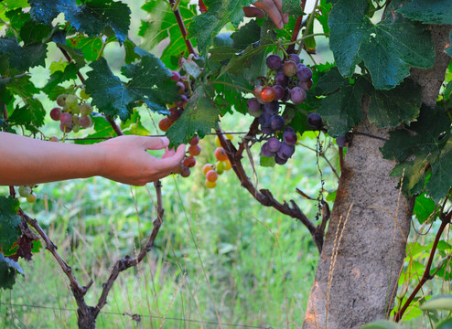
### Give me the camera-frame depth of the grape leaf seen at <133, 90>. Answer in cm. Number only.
153.4

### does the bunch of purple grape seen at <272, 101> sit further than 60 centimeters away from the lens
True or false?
True

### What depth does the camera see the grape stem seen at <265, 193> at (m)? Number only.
1.607

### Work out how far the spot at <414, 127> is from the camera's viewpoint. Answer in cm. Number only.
137.6

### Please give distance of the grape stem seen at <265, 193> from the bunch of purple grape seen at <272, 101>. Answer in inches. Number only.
10.9

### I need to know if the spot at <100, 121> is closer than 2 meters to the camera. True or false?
True

